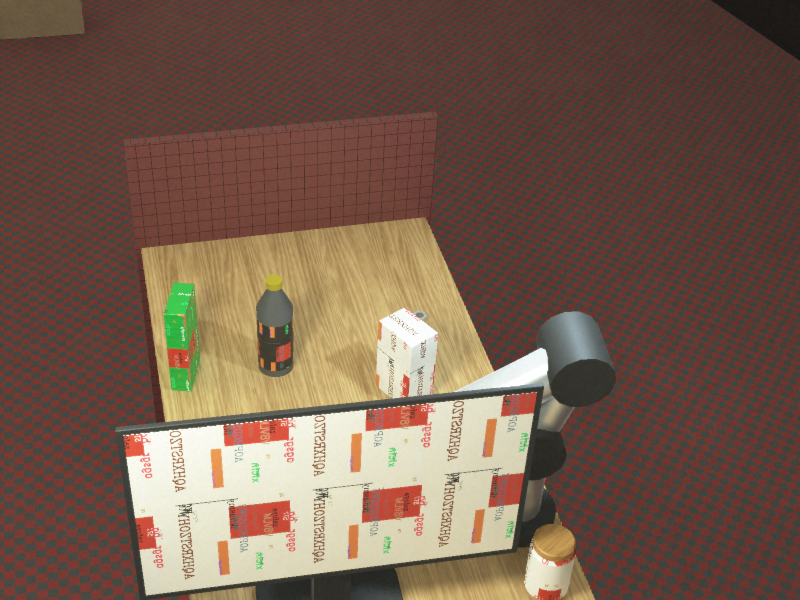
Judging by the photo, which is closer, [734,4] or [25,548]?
[25,548]

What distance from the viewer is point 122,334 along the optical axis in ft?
11.492

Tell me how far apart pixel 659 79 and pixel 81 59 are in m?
2.251

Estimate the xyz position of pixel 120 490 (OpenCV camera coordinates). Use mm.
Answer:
(-698, 476, 3053)

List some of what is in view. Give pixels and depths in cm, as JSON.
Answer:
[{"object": "box", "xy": [405, 355], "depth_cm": 211.6}, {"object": "bottle", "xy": [275, 329], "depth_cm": 217.0}]

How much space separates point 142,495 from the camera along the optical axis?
1.591 m

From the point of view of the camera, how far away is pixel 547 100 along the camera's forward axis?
4635mm

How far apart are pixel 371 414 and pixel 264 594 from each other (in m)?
0.445

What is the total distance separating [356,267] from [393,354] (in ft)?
1.320

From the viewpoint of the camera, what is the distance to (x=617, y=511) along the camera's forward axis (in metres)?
3.073

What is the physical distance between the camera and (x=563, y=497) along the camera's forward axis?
310.1cm

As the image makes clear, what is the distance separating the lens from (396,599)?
1.862m

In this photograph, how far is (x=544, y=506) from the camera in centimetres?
198.6

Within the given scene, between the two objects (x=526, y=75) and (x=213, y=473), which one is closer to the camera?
(x=213, y=473)

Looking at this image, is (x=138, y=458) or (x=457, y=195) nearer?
(x=138, y=458)

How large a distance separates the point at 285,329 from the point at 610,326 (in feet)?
5.476

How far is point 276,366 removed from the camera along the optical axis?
222.7 cm

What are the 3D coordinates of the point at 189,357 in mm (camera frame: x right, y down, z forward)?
(-372, 102, 2159)
